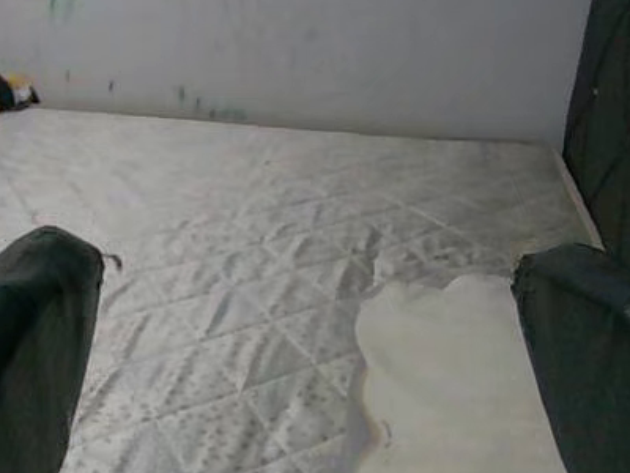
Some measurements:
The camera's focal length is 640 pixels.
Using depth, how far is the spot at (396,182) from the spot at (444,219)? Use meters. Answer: Looks like 0.163 meters.
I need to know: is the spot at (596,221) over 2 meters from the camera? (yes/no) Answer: No
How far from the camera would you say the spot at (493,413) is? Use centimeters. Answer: 43.8 centimeters.
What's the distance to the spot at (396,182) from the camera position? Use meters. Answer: The camera is 1.196 meters from the spot at (396,182).
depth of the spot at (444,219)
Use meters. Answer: Roughly 1.063 meters from the viewpoint.
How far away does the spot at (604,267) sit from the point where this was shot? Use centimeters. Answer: That's 9.1 centimeters.
